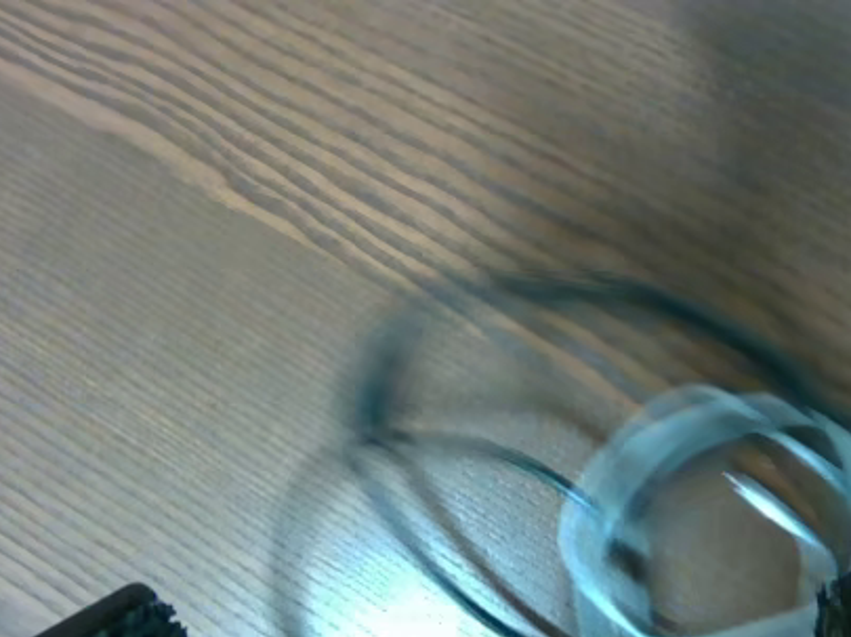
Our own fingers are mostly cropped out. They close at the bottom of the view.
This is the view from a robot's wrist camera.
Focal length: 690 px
> Compute the distance along the gripper's forward axis from the finger tips to the white coil. [inches] Reply in plain English.
Roughly 6.0 in.
> Which way must you shift to be aligned with the white coil: left or right? Reply in plain English.
Confirmed: right.
